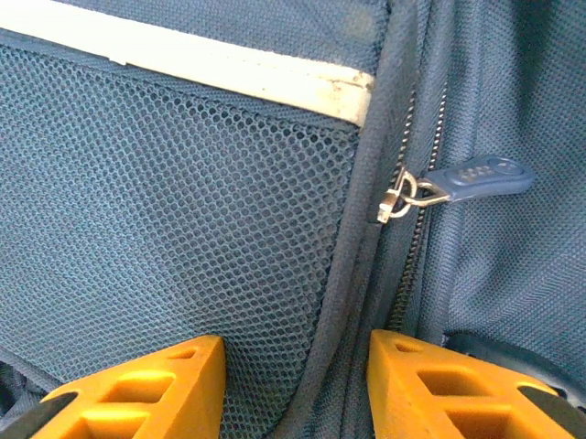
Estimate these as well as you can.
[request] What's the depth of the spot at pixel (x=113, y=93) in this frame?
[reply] The camera sees the spot at pixel (x=113, y=93) at a depth of 8.9 centimeters.
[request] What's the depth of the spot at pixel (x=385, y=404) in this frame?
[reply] The camera sees the spot at pixel (x=385, y=404) at a depth of 7.4 centimeters.
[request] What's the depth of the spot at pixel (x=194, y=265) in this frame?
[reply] The camera sees the spot at pixel (x=194, y=265) at a depth of 9.0 centimeters.
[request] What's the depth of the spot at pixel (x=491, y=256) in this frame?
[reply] The camera sees the spot at pixel (x=491, y=256) at a depth of 9.8 centimeters.
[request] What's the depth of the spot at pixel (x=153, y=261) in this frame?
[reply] The camera sees the spot at pixel (x=153, y=261) at a depth of 9.4 centimeters.
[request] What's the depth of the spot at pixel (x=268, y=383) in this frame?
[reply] The camera sees the spot at pixel (x=268, y=383) at a depth of 8.7 centimeters.
